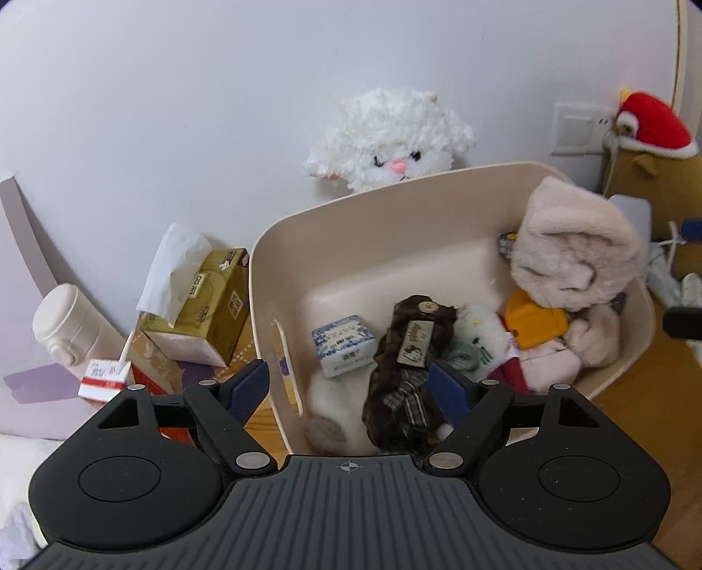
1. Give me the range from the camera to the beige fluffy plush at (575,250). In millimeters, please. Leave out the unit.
186
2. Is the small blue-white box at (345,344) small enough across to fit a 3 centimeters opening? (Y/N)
N
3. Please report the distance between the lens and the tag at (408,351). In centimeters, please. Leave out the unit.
22.0
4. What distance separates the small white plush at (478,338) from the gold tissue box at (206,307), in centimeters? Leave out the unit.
26.3
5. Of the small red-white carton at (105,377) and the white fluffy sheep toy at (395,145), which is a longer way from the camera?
white fluffy sheep toy
